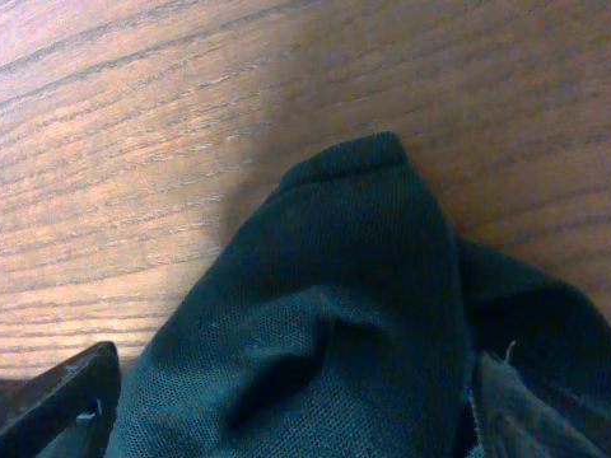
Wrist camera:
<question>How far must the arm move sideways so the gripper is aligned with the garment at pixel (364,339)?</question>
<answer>About 16 mm right, I think.</answer>
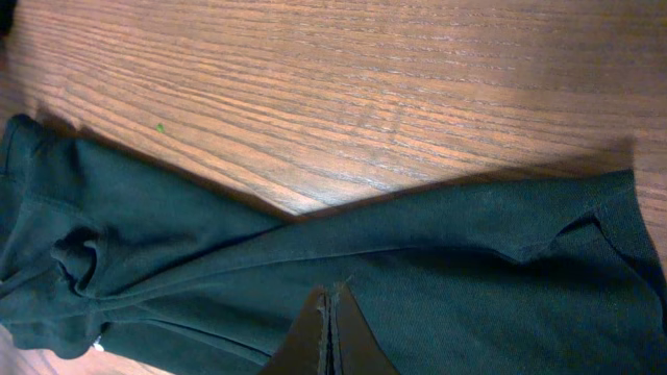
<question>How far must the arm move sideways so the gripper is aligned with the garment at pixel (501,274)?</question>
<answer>About 104 mm right, I think.</answer>
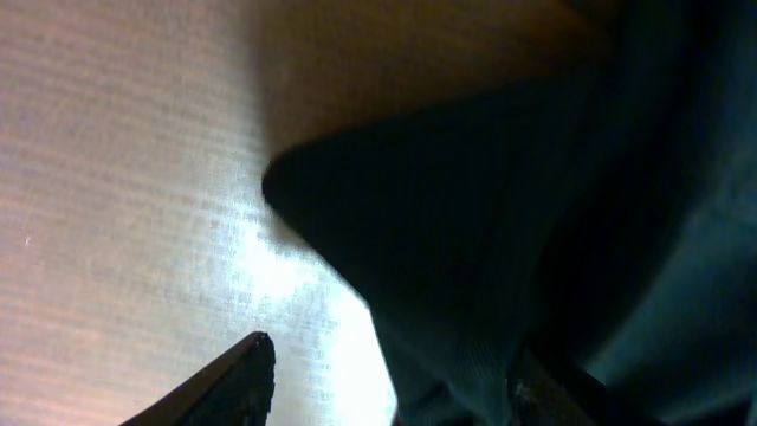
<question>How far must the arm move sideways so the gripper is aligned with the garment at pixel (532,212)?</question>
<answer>About 46 mm right, I think.</answer>
